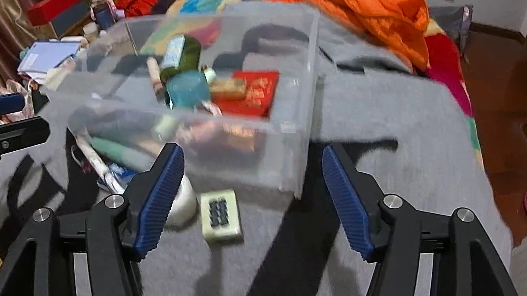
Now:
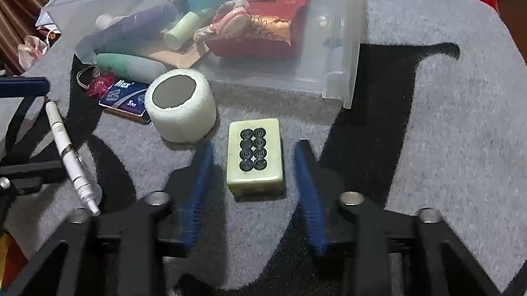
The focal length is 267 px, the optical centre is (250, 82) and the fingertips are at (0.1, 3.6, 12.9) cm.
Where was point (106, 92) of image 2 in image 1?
[102, 173]
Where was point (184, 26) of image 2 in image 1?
[168, 125]
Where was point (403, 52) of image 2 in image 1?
[348, 149]
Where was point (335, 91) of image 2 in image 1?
[288, 187]
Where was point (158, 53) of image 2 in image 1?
[146, 142]
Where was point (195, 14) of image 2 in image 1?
[176, 116]
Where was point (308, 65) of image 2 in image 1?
[269, 165]
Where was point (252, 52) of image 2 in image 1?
[223, 152]
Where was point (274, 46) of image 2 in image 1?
[241, 152]
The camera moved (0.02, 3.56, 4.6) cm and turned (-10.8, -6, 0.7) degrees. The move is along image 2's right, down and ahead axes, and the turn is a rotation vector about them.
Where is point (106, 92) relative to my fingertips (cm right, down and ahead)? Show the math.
In image 1: (102, 173)
Lens distortion: too large to triangulate
Depth by eye ~ 18.0 cm
Right of the camera ~ -10.9 cm
Down from the camera ~ 0.8 cm
From the fingertips = (right, down, depth) - fingertips = (-10.9, 0.8, 18.0) - (0.1, 3.6, 12.9) = (-11.0, -2.8, 5.1) cm
Would closing now pinch that exact spot? no
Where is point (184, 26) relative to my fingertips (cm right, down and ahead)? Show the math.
In image 1: (168, 125)
Lens distortion: too large to triangulate
Depth by eye ~ 14.3 cm
Right of the camera ~ -3.7 cm
Down from the camera ~ -3.1 cm
From the fingertips = (right, down, depth) - fingertips = (-3.7, -3.1, 14.3) - (0.1, 3.6, 12.9) = (-3.8, -6.7, 1.4) cm
Would closing now pinch that exact spot? no
